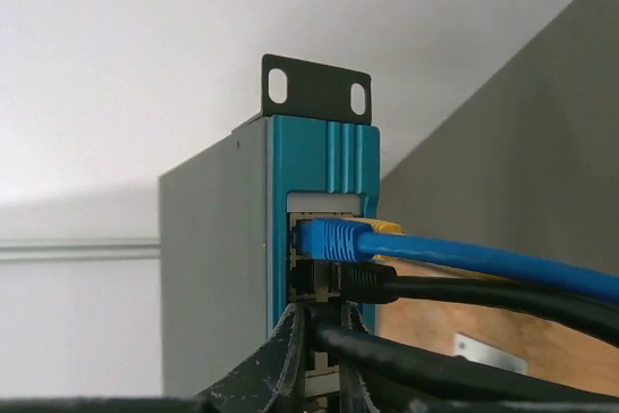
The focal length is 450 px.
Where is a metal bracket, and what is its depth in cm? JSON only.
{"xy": [320, 92], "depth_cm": 15.7}
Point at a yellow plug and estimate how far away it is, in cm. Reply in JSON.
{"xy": [380, 226], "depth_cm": 12.9}
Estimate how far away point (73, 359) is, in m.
0.682
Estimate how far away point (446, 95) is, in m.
0.489
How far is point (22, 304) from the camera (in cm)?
67.2
